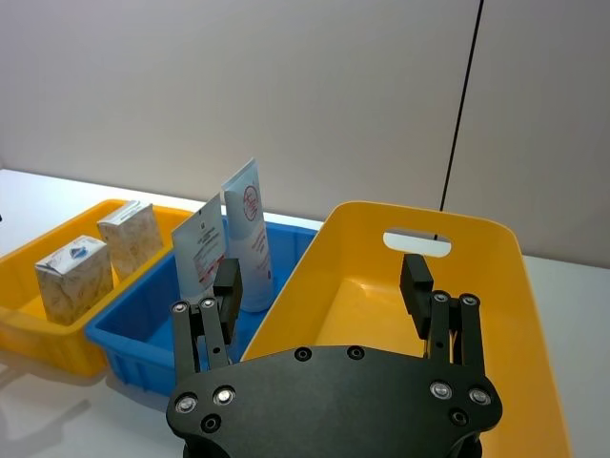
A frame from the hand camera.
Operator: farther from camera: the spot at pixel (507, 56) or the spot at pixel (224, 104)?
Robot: That's the spot at pixel (224, 104).
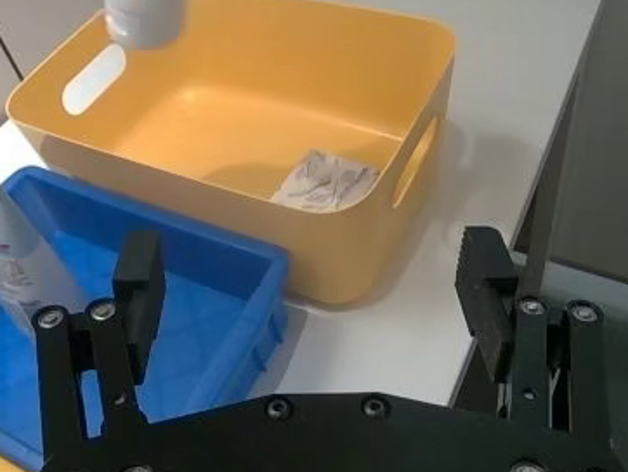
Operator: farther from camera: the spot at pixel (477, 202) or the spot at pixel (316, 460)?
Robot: That's the spot at pixel (477, 202).
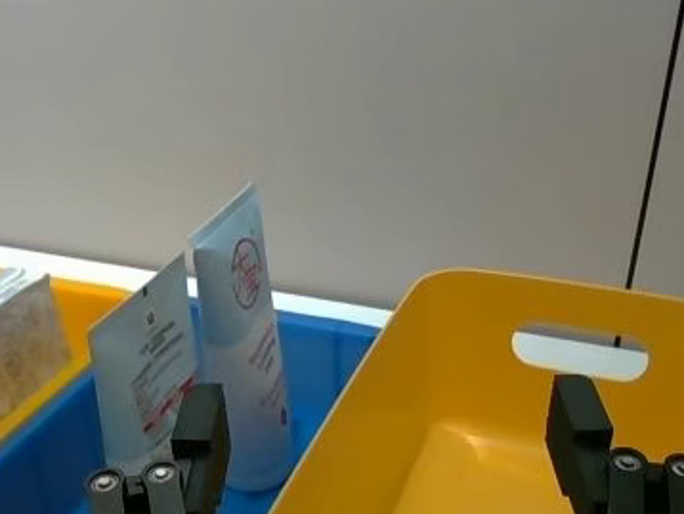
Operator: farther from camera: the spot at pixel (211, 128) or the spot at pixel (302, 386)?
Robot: That's the spot at pixel (211, 128).
